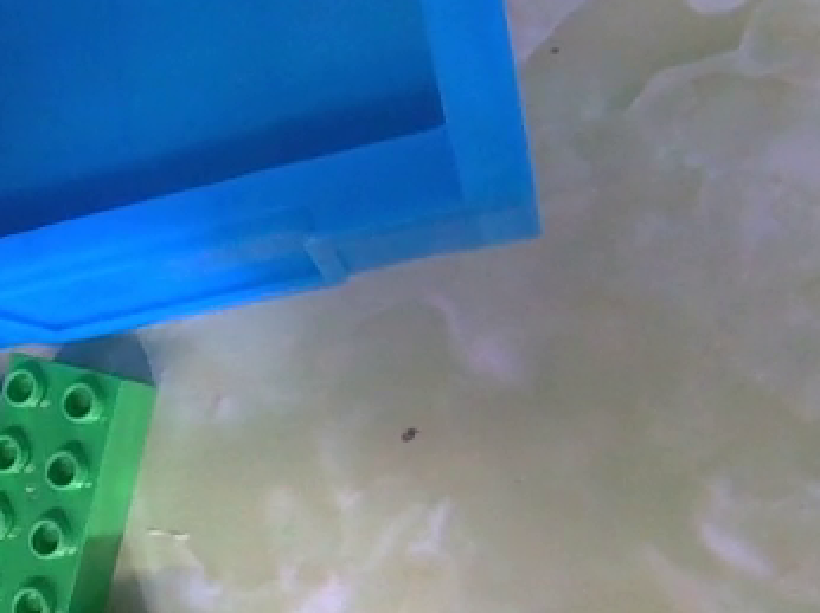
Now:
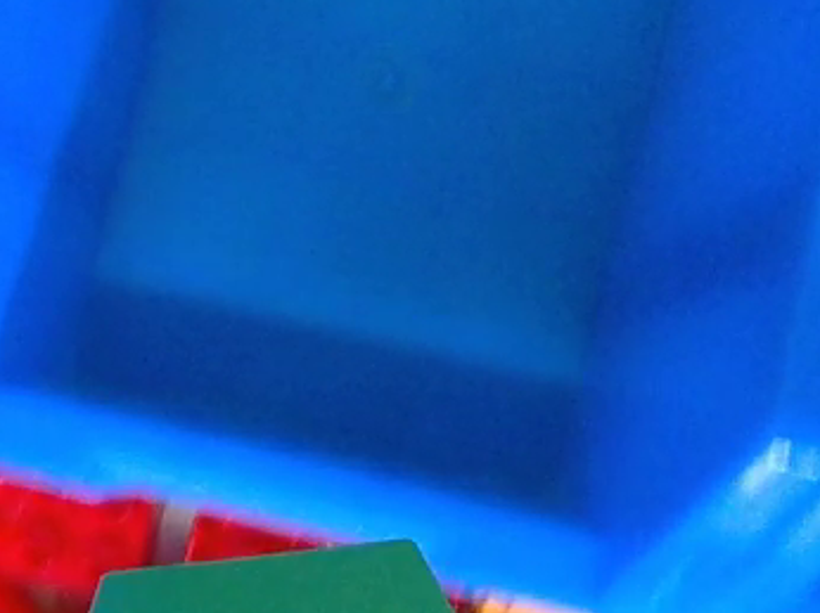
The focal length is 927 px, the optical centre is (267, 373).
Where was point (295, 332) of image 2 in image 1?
out of view
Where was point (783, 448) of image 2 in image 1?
out of view
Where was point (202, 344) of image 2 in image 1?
out of view
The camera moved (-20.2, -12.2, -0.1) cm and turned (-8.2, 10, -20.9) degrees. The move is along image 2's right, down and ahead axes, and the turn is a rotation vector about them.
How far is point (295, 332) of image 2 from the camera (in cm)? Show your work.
Same point in image 1: out of view, so can't triangulate
Estimated depth: about 23.7 cm
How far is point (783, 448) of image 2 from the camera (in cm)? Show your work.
Same point in image 1: out of view, so can't triangulate
Estimated depth: about 12.0 cm
